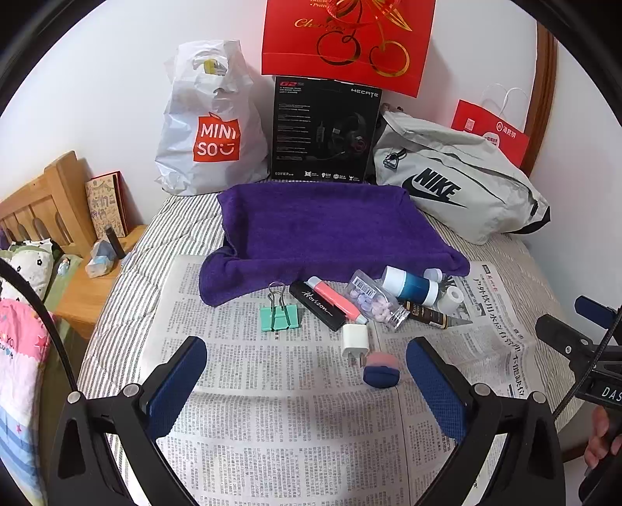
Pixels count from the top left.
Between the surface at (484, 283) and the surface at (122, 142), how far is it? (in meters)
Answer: 0.933 m
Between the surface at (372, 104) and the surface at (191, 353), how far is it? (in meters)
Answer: 0.500 m
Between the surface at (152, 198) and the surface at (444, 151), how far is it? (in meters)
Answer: 0.793 m
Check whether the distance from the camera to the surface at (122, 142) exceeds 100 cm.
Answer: No
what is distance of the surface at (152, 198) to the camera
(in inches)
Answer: 23.7 in
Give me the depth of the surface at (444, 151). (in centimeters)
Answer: 39.6 cm
